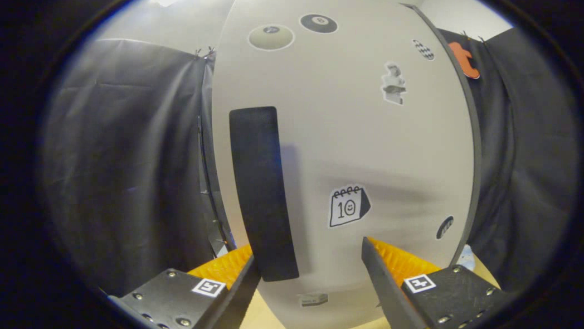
From this vantage point, how far off is pixel x=204, y=270? Reply in plain English.
Answer:
It's about 8.9 cm away.
Would you say pixel x=188, y=277 sits under 12 cm away from the camera?
Answer:
yes
depth from camera for pixel x=389, y=289
Reply in plain English.
Answer:
About 6.6 cm.
Is the separation between pixel x=236, y=272 and the camera under 4 cm?
Answer:
no
Let me know the depth of pixel x=385, y=291. Reply in plain English.
Answer:
I'd say 7.1 cm.
